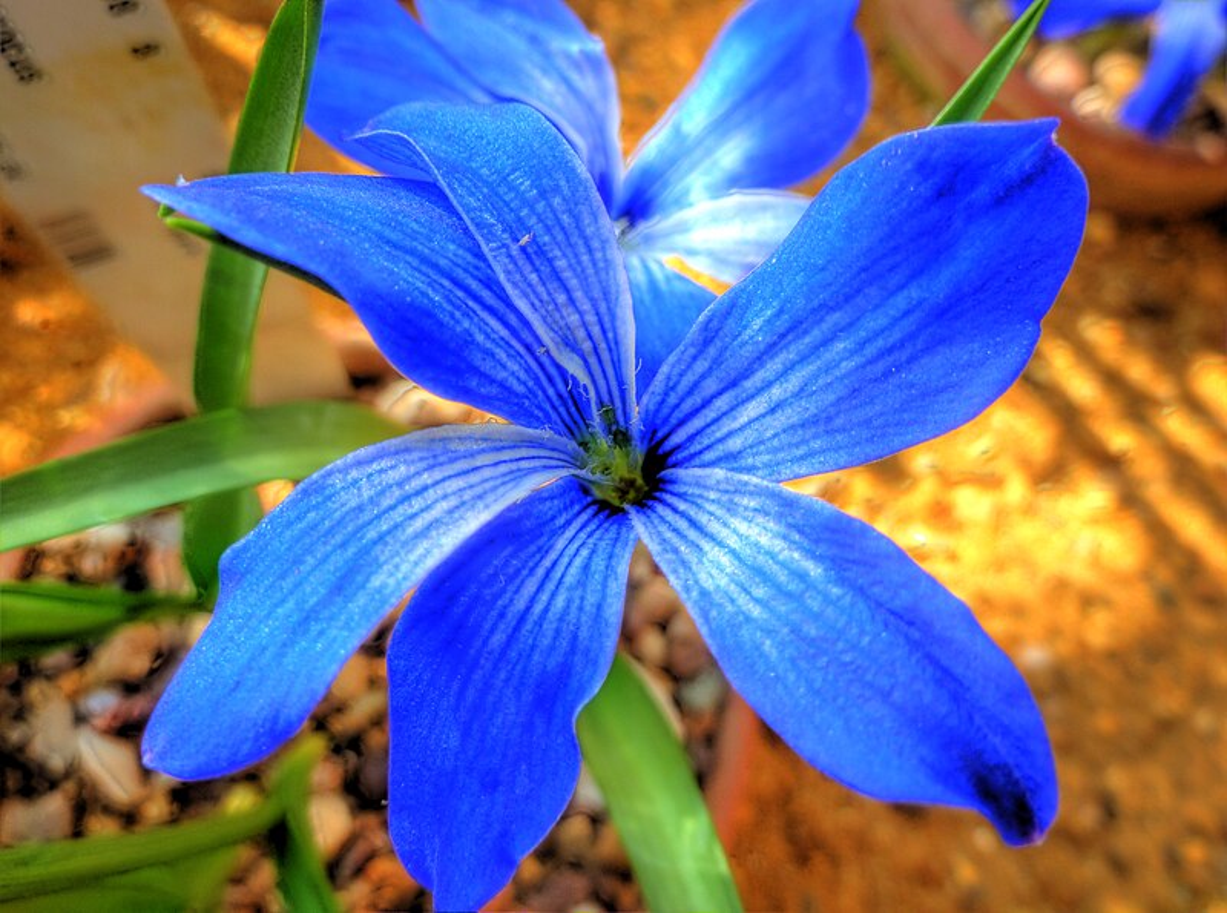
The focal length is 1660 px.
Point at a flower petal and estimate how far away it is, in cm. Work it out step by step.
Position in the image: (879, 307)
Opposite edges: (674, 464), (1072, 163)
Size in pixels = √((1072 - 674)² + (464 - 163)²) = 499 px
Real size ≈ 3.0 cm
Depth = focal length × real size / size in pixels = 1660 × 3.0 / 499 = 10.0 cm
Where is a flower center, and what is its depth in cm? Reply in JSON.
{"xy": [615, 468], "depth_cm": 10.9}
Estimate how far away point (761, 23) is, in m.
0.13
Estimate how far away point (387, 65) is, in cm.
12.1
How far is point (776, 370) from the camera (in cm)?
10.2
